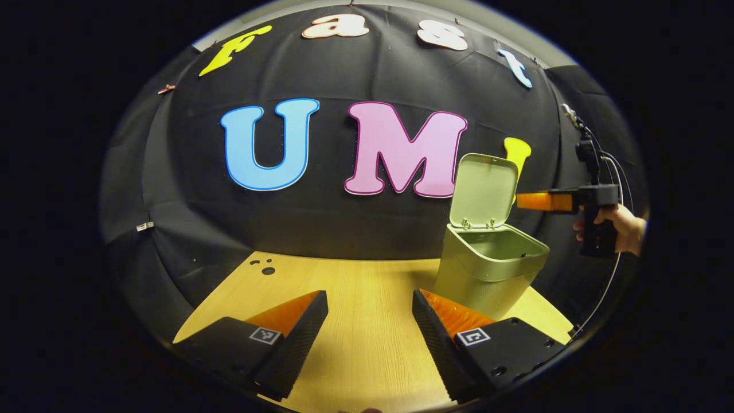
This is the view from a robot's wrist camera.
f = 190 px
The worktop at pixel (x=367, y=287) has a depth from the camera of 22 in.
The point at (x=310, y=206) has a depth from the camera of 21 in.
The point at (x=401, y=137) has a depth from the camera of 19 in.
